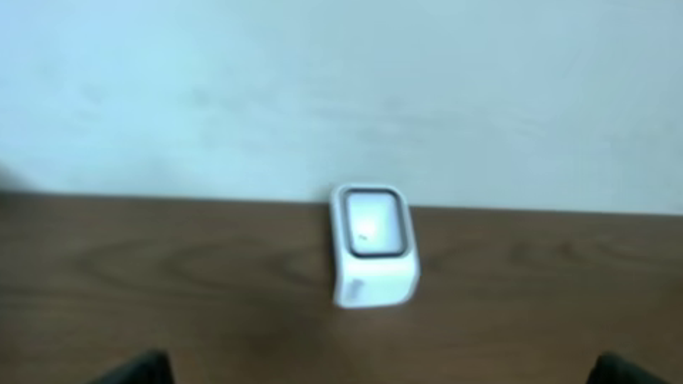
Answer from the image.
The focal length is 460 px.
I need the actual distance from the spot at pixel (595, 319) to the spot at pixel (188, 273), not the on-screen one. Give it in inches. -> 20.0
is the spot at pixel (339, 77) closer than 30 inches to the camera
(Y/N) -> Y
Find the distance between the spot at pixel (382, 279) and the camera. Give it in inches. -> 19.3
